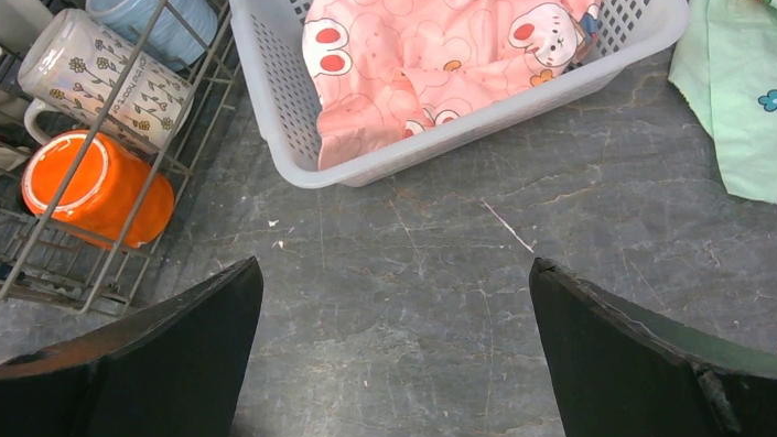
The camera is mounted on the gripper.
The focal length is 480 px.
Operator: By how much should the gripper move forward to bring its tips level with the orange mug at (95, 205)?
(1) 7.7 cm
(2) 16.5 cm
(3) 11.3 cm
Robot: 2
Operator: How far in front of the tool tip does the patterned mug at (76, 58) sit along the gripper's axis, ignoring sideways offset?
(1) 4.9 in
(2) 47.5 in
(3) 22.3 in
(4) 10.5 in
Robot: 4
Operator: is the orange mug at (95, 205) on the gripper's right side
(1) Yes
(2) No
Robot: 2
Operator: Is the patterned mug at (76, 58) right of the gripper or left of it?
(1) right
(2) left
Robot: 2
